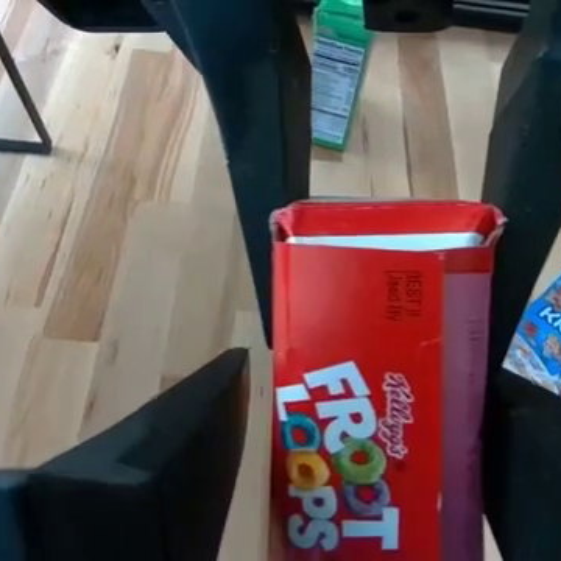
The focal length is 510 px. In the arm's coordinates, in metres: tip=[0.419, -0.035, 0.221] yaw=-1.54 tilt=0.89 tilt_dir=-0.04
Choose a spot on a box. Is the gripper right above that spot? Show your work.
Box: at (377, 388)
Where the gripper would land: (357, 372)
Error right in the picture: about -0.003 m
Error up in the picture: about -0.015 m
Picture right, in the arm's axes = (cos(yaw), sin(yaw)) = (cos(-1.54), sin(-1.54)) = (0.031, -1.000)
Picture up, in the arm's axes = (-sin(yaw), cos(yaw)) = (1.000, 0.031)
Move = error right * picture right + error up * picture up = -0.003 * (0.031, -1.000) + (-0.015) * (1.000, 0.031) = (-0.015, 0.003) m
Target = tip + move = (0.419, -0.035) + (-0.015, 0.003) = (0.404, -0.032) m
Distance to move = sqrt((-0.015)^2 + 0.003^2) = 0.015 m
Lined up (within 0.02 m)? 0.015 < 0.02, so yes
